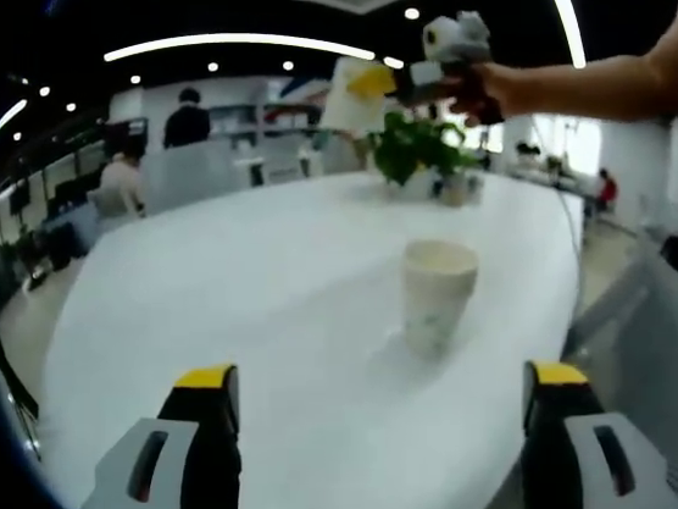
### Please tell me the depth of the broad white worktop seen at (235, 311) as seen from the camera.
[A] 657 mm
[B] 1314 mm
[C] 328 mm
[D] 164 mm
[C] 328 mm

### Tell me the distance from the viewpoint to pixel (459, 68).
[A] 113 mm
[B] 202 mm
[B] 202 mm

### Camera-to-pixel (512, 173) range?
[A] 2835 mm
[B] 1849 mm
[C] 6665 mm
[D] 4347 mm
[A] 2835 mm

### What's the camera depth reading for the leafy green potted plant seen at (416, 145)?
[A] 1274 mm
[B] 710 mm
[B] 710 mm

